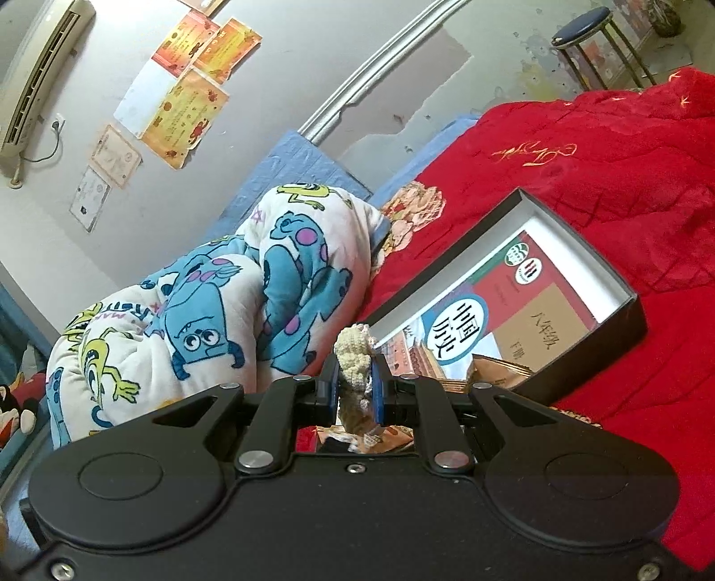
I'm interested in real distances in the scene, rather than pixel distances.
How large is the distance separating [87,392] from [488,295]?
2.128 feet

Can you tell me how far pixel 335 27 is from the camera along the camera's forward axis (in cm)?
100.3

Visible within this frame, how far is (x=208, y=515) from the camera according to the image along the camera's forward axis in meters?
0.038

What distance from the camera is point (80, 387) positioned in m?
0.424

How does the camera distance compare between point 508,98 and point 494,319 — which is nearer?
point 494,319

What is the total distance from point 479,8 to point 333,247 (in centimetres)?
126.7

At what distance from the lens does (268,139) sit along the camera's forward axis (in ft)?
3.834

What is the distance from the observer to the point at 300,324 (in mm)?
527

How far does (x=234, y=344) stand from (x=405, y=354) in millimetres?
257

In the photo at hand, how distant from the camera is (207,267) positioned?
1.934 feet

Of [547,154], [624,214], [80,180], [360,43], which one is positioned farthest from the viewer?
[80,180]

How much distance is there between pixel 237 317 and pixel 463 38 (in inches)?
51.13

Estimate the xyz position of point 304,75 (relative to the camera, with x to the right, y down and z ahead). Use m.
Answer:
(-0.191, -0.774, 1.078)

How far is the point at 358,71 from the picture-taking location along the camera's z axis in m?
1.077

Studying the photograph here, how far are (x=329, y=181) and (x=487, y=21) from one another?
974 millimetres

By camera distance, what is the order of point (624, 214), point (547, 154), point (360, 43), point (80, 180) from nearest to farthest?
point (624, 214)
point (547, 154)
point (360, 43)
point (80, 180)

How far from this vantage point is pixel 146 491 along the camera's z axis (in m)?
0.039

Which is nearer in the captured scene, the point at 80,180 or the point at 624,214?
the point at 624,214

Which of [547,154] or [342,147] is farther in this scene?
[342,147]

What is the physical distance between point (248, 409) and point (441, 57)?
4.492 feet

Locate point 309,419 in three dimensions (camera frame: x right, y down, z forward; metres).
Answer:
(-0.013, 0.040, 0.091)

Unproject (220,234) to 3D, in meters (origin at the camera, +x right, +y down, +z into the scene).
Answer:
(-0.558, -0.191, 1.291)

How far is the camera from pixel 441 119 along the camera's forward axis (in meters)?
1.148
